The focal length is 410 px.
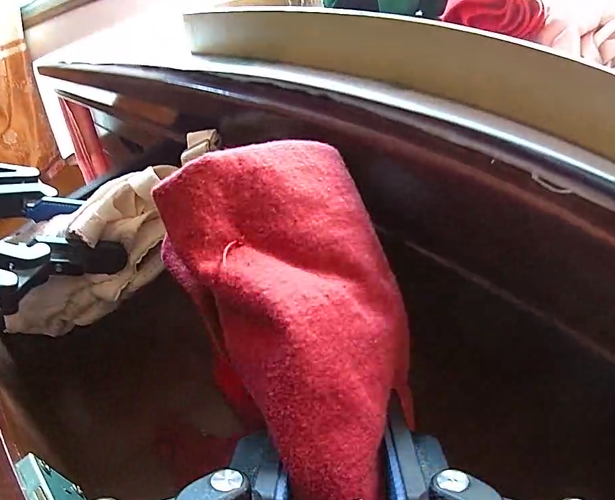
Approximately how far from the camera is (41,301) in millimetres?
172

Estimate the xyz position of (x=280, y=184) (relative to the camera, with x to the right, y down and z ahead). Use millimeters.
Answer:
(-6, -15, 93)

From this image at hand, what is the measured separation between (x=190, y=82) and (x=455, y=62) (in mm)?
133

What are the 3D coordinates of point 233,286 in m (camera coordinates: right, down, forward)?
(-0.015, 0.007, 0.083)

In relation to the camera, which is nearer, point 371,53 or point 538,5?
point 371,53

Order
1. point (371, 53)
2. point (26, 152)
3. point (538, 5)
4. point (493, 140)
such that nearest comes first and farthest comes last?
point (493, 140)
point (371, 53)
point (538, 5)
point (26, 152)

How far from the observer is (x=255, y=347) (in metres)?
0.083

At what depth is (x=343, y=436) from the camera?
7.7 cm

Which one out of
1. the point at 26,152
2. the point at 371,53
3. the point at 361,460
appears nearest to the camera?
the point at 361,460

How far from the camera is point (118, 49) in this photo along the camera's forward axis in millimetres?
331

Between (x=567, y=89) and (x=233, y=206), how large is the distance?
0.353 ft

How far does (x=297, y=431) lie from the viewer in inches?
3.03

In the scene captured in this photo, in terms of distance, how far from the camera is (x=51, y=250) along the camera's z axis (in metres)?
0.155

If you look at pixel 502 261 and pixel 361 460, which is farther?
pixel 502 261

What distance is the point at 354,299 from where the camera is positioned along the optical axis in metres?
0.090

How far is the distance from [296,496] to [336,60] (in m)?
0.165

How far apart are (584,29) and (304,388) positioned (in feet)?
0.810

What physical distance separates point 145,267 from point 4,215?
3.35 inches

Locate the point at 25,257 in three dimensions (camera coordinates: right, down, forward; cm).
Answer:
(-11.6, 0.0, 14.1)

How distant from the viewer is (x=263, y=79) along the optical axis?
0.169 metres

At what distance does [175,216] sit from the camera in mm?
89

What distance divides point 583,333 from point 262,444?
103 mm
